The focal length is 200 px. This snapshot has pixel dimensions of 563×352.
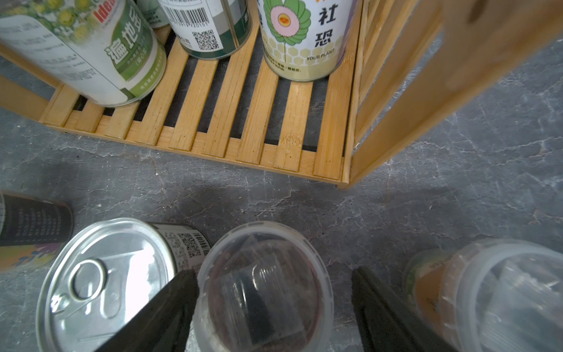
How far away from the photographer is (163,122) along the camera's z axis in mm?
176

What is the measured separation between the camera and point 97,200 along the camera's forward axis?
0.182 metres

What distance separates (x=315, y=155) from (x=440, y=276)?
4.00 inches

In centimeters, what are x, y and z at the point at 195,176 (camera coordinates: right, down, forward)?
(-8.0, 0.0, 18.4)

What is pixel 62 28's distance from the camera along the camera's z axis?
0.114 m

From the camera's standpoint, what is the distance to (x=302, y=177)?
0.543 feet

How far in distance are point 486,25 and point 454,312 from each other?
0.111 meters

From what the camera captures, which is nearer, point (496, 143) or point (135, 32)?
point (135, 32)

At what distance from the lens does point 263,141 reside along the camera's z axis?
16.8 cm

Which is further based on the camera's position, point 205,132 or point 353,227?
point 205,132

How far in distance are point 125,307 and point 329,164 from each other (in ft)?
0.493

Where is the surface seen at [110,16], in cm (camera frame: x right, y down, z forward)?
(-11.7, -10.1, 13.0)

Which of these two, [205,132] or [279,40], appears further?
[205,132]

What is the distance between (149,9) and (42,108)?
0.135 m

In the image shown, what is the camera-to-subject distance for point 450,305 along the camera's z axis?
100 millimetres

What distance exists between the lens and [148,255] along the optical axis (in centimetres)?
11.2

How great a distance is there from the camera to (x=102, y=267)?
0.111 metres
